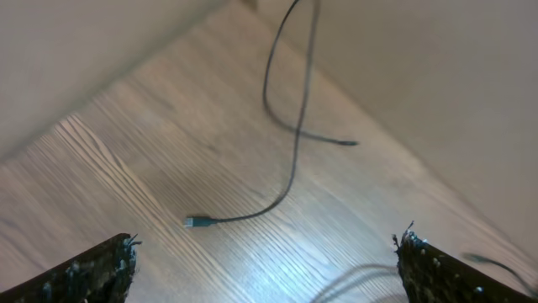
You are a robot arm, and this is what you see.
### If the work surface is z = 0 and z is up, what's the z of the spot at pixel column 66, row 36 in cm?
10.7 centimeters

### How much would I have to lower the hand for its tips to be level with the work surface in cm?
35.3 centimeters

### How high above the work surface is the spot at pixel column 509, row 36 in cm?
25.0 centimeters

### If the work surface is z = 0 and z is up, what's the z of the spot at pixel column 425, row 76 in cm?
14.6 centimeters

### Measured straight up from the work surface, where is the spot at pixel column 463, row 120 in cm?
13.5 centimeters

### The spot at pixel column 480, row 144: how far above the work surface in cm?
12.5 centimeters

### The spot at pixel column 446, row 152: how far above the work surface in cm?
6.7 centimeters

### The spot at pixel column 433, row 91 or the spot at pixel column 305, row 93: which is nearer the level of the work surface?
The spot at pixel column 305, row 93

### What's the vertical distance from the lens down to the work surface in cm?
45.3 centimeters

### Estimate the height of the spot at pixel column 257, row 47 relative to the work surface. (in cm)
0.0 centimeters

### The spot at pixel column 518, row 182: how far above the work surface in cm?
12.0 centimeters

